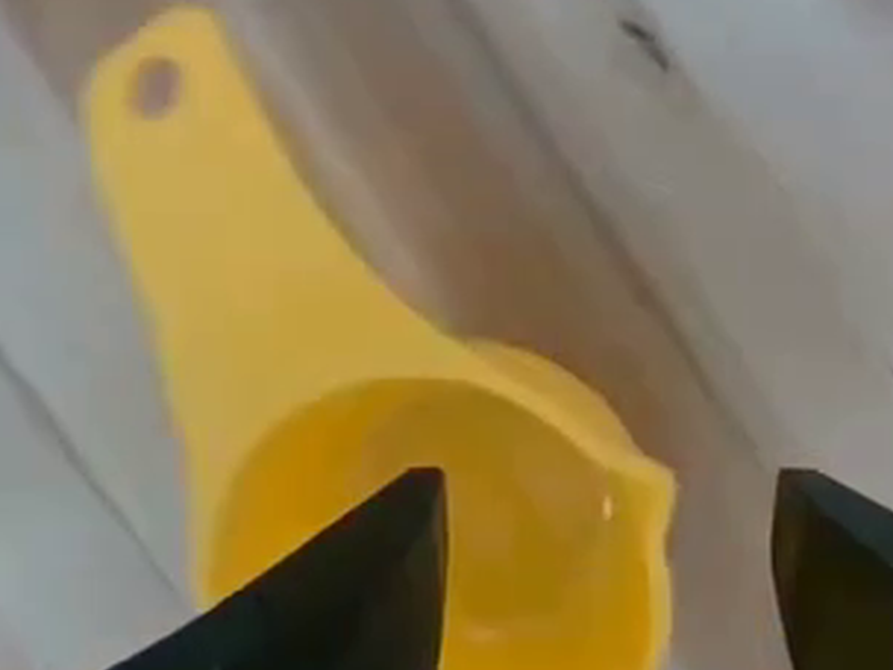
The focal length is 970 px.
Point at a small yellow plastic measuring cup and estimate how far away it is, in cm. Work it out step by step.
Position in the image: (327, 392)
Endpoints: (202, 589), (450, 338)
Size in the image = sqrt((450 - 202)^2 + (589 - 338)^2) = 353 px
Actual size: about 5.7 cm
Distance = focal length * actual size / size in the image = 970 * 5.7 / 353 = 15.7 cm
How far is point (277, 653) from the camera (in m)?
0.065
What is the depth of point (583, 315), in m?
0.183
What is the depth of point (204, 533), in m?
0.152
